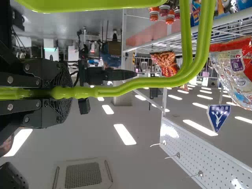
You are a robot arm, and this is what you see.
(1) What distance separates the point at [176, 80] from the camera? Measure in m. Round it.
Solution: 0.15m
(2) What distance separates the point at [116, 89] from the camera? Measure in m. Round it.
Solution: 0.15m
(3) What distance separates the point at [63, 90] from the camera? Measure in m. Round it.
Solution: 0.14m
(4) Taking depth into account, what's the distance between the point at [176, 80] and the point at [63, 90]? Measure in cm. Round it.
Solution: 11cm
